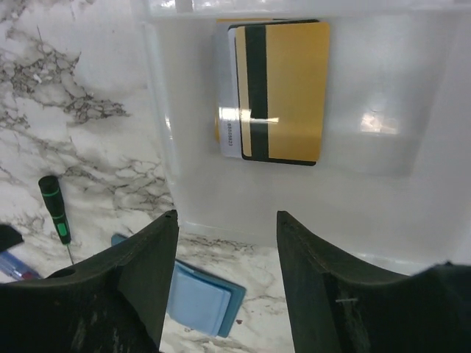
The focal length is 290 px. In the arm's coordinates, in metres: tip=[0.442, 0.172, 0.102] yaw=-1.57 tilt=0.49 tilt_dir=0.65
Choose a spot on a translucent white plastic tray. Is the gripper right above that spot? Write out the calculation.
Translucent white plastic tray: at (385, 195)
Spot straight below the gripper: (261, 159)
Gap right in the image ≈ 0.088 m
Gap up in the image ≈ -0.022 m
Image right, in the arm's axes = (cos(yaw), sin(yaw)) = (cos(-1.57), sin(-1.57)) = (0.001, -1.000)
Image up, in the arm's axes = (-sin(yaw), cos(yaw)) = (1.000, 0.001)
Move = gap right × image right + gap up × image up = 0.088 × (0.001, -1.000) + (-0.022) × (1.000, 0.001) = (-0.022, -0.088) m
New position = tip + move = (0.442, 0.172) + (-0.022, -0.088) = (0.420, 0.084) m
Distance to move = √((-0.022)² + (-0.088)²) = 0.091 m
Lined up (within 0.02 m)? 0.091 ≥ 0.02, so no
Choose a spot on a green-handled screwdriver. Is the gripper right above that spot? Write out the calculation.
Green-handled screwdriver: at (48, 183)
Spot straight below the gripper: (261, 159)
Gap right in the image ≈ -0.228 m
Gap up in the image ≈ -0.052 m
Image right, in the arm's axes = (cos(yaw), sin(yaw)) = (cos(-1.57), sin(-1.57)) = (0.001, -1.000)
Image up, in the arm's axes = (-sin(yaw), cos(yaw)) = (1.000, 0.001)
Move = gap right × image right + gap up × image up = -0.228 × (0.001, -1.000) + (-0.052) × (1.000, 0.001) = (-0.052, 0.228) m
New position = tip + move = (0.442, 0.172) + (-0.052, 0.228) = (0.390, 0.400) m
Distance to move = √((-0.052)² + 0.228²) = 0.234 m
Lined up (within 0.02 m)? 0.234 ≥ 0.02, so no
